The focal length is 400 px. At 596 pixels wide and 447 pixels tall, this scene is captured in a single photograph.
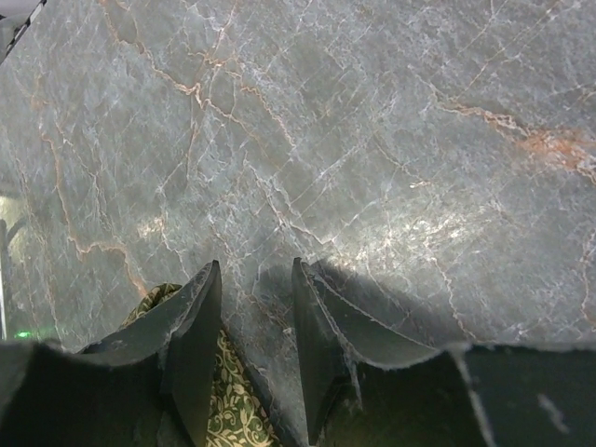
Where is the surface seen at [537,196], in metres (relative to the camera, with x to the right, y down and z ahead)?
(0.067, -0.007, 0.120)

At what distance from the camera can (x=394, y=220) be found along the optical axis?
0.140m

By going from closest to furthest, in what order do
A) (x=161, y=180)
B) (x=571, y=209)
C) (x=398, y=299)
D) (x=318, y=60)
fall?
(x=571, y=209) → (x=398, y=299) → (x=318, y=60) → (x=161, y=180)

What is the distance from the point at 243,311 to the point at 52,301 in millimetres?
156

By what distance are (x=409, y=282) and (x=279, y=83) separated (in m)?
0.096

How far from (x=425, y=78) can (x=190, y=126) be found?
111mm

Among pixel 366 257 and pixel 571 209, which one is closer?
pixel 571 209

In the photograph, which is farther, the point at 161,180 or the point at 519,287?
the point at 161,180

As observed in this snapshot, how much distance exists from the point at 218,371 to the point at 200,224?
0.065 m

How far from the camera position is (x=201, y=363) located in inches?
3.82

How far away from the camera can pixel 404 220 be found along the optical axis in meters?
0.138

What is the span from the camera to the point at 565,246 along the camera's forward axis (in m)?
0.115

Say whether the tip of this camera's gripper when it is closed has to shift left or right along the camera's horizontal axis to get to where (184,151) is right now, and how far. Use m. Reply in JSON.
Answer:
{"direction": "left", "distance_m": 0.041}

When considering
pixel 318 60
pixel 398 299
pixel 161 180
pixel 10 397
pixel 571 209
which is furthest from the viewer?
pixel 161 180

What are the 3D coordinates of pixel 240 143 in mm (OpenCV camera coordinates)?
(-26, -35, 177)

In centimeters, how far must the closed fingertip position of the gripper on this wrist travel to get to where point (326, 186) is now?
4.1

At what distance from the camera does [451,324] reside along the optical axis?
0.127 meters

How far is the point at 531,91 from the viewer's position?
0.124 meters

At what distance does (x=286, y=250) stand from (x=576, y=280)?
0.299 ft

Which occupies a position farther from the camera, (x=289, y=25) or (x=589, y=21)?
(x=289, y=25)

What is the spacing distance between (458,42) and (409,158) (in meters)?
0.040

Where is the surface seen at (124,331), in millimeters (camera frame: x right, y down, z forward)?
(-37, 23, 82)

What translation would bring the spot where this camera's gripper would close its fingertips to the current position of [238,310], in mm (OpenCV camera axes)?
(-10, 20, 20)

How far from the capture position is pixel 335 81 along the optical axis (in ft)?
0.514

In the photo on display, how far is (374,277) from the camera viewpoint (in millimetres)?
141

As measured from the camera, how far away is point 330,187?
15.3cm

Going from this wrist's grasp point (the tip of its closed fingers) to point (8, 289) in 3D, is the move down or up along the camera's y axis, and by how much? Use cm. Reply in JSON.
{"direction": "down", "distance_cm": 3.1}
